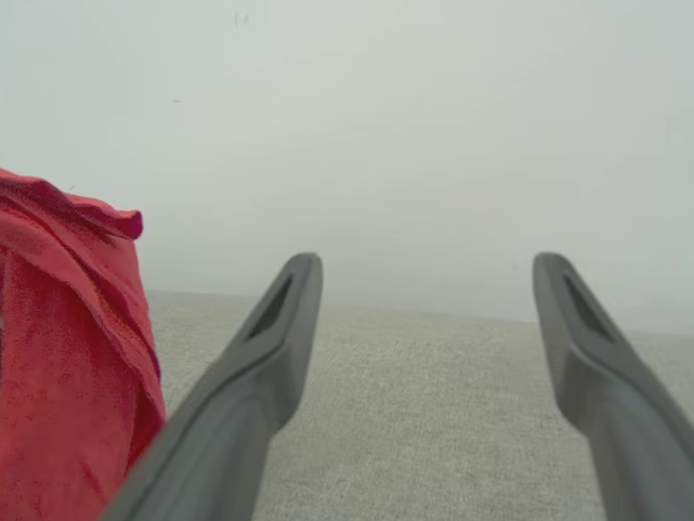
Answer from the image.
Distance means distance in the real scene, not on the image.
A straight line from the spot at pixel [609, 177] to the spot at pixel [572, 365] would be 0.520 m long.
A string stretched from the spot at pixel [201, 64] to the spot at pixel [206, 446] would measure 0.650 m.
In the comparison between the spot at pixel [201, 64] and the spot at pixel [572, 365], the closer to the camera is the spot at pixel [572, 365].
